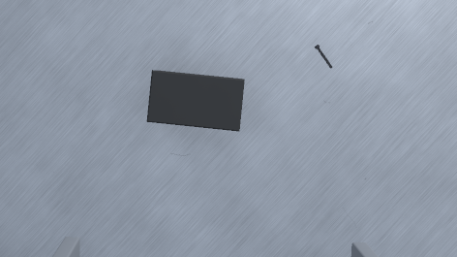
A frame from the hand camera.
Operator: Must the end effector translate rightward to align with the bolt? Format: JSON
Robot: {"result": true}
Operator: Please check if the fingers are aligned to the block within 2 inches. Format: JSON
Robot: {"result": true}
Operator: Along the tool's pointing axis, how far past the tip is the block in inches? Format: JSON
Robot: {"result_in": 9.4}
Operator: In which direction and by how much should the end effector translate sideways to align with the spot at 380,34 in inches? Format: JSON Use signs: + is right.
Robot: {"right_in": 6.8}
Operator: How far does the hand need to go straight ahead to be even with the bolt in inches? Format: JSON
Robot: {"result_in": 10.7}
